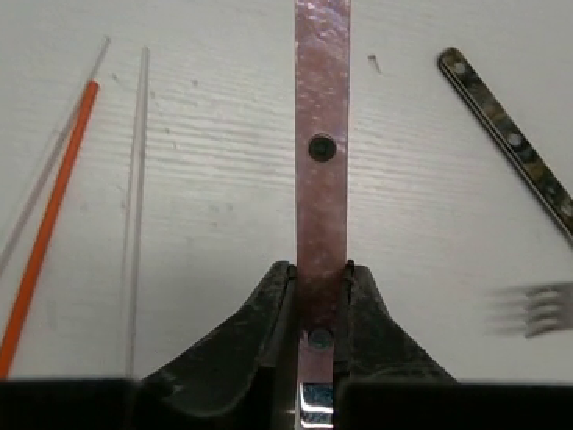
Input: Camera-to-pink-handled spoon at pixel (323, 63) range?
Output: 125 mm from the camera.
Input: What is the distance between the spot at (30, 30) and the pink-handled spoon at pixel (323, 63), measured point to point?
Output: I get 218 mm.
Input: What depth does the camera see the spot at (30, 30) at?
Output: Roughly 294 mm from the viewpoint.
